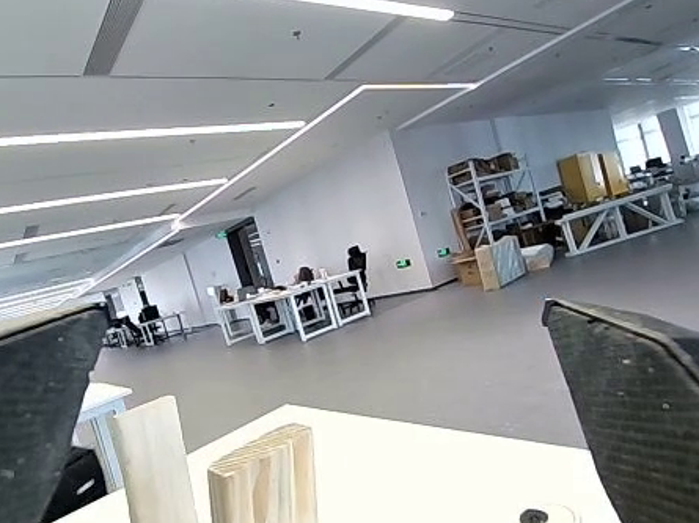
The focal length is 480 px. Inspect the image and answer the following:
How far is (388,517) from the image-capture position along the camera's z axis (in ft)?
1.654

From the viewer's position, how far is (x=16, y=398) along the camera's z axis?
6.5cm

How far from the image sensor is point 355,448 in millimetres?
700

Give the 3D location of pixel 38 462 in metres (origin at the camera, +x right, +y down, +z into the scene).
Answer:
(-0.048, 0.031, 0.070)

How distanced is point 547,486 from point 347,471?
0.833 feet

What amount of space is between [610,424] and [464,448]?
584 millimetres

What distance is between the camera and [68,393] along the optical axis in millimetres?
78

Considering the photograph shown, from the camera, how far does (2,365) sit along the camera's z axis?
62 mm

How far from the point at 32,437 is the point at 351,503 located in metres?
0.552

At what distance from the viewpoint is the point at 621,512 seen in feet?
0.252

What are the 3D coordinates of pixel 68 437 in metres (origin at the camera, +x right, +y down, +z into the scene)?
(-0.049, 0.031, 0.079)

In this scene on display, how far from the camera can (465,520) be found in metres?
0.467

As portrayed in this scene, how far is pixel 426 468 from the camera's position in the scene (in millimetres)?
586

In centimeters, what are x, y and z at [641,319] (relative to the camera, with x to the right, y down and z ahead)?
(4.5, 0.9, 7.7)

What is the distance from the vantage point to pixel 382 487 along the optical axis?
0.567m
